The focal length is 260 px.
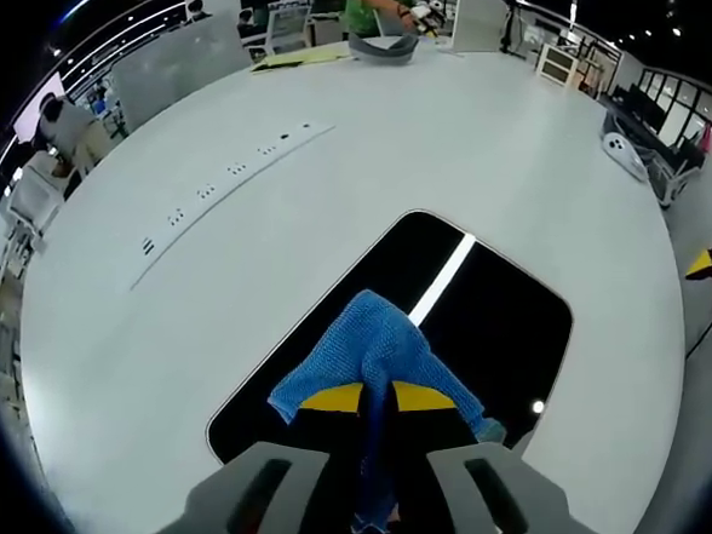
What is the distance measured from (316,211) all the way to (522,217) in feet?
0.63

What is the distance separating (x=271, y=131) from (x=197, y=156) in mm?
111

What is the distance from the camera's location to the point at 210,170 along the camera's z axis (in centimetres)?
25.9

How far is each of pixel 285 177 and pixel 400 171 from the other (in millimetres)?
113

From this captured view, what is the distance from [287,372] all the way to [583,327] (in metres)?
0.23

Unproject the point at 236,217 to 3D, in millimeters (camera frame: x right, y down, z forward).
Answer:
(-109, -45, 213)

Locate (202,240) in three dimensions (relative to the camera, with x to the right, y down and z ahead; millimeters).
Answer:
(-139, -25, 202)

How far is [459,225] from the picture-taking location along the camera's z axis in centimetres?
19.8

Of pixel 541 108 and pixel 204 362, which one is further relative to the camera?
pixel 541 108

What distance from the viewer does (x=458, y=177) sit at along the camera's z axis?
0.23 m

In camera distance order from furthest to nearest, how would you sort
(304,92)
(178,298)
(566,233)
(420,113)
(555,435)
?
(304,92) → (420,113) → (566,233) → (178,298) → (555,435)

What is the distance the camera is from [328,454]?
6.1 cm

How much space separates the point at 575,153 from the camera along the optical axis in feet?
0.94

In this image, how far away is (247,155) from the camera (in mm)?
266

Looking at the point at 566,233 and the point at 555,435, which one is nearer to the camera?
the point at 555,435

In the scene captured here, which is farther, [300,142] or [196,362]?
[300,142]

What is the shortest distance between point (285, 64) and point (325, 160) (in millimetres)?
527

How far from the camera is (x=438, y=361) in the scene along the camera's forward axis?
118 mm

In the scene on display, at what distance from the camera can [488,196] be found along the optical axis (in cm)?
21.6

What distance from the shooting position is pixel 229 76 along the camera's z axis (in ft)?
1.79

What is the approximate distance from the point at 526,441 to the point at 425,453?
0.11 m

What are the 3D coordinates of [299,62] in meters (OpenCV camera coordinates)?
(-0.158, -0.543, 0.508)

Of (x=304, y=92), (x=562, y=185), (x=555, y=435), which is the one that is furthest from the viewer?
(x=304, y=92)
